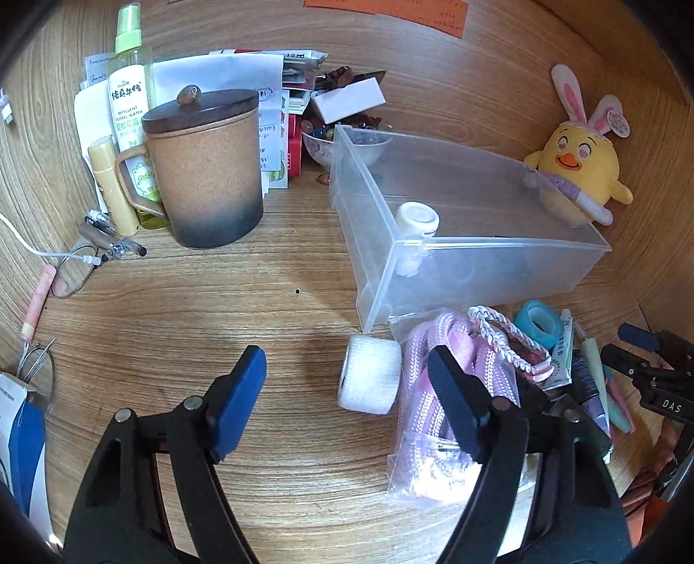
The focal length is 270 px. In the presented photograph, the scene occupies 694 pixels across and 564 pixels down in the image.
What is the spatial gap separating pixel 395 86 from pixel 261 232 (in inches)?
10.42

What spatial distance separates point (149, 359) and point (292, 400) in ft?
0.32

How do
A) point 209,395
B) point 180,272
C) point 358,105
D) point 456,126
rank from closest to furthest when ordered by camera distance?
1. point 209,395
2. point 180,272
3. point 358,105
4. point 456,126

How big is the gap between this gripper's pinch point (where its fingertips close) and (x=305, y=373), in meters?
0.03

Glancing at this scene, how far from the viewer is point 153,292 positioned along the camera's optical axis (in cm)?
16.3

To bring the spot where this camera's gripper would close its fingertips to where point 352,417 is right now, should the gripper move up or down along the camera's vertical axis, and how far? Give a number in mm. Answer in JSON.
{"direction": "down", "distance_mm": 39}

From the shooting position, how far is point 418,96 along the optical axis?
0.964 ft

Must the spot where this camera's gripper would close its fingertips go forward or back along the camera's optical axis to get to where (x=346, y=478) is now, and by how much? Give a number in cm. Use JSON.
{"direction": "back", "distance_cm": 2.3}

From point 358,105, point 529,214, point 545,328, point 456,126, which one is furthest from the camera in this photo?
point 456,126

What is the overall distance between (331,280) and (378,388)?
9.8 cm

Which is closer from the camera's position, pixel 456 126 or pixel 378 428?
pixel 378 428

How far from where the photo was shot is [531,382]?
0.420ft

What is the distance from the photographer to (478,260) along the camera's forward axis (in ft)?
0.44

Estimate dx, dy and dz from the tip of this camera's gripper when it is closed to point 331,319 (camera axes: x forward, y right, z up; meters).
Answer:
(0.041, -0.010, 0.010)

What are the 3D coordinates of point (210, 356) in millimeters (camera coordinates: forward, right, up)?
(142, -83, -46)

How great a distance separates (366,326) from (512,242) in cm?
10.1

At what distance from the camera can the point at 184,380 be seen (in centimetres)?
12.8

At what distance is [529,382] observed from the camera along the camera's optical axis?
0.13 meters

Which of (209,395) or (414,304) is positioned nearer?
(209,395)

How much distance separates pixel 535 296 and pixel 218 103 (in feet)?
0.96

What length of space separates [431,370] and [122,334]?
19.7 centimetres

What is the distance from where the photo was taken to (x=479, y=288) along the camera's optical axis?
16.2 cm

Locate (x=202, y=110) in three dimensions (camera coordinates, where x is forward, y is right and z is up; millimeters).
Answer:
(118, -87, 102)

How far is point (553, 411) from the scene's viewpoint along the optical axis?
0.10m

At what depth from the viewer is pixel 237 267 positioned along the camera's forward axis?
19.1 cm

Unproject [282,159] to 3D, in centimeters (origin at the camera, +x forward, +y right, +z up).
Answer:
(24.3, -6.5, 12.2)

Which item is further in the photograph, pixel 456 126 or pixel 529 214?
pixel 456 126
